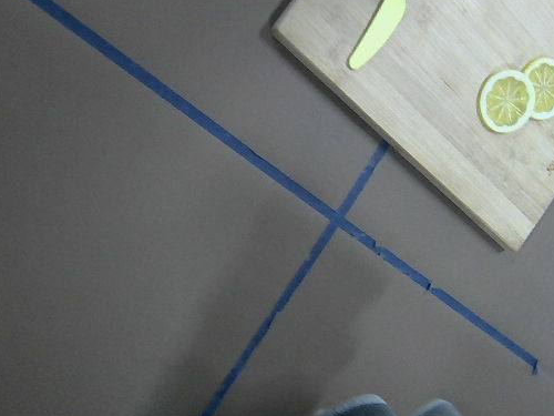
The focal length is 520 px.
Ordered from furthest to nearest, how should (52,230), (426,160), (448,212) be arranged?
(448,212)
(426,160)
(52,230)

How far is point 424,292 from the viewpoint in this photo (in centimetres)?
51.7

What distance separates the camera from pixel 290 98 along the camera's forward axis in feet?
1.463

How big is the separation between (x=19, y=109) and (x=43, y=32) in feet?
0.194

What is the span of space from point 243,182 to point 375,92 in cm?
14.0

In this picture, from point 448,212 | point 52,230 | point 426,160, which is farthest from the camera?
point 448,212

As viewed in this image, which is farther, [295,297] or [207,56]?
[295,297]

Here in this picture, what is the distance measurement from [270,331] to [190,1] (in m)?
0.291

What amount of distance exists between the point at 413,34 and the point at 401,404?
365mm

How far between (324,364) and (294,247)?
0.399ft

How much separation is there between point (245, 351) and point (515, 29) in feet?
1.292

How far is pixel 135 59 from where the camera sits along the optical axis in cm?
40.6

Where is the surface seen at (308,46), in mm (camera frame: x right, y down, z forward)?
(26, -134, 428)

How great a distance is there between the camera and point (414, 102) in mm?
464

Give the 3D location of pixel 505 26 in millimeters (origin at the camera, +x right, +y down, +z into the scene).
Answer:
(215, -171, 477)

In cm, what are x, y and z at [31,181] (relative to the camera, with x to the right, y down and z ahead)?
(-18.7, -2.0, 39.9)

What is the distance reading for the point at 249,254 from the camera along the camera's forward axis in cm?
45.8

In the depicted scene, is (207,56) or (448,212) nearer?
(207,56)

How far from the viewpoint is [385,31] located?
443 millimetres

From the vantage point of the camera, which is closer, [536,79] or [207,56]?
[207,56]

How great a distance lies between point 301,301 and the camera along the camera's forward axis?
1.575 ft

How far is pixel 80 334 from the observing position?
0.427 metres

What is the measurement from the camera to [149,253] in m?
0.433
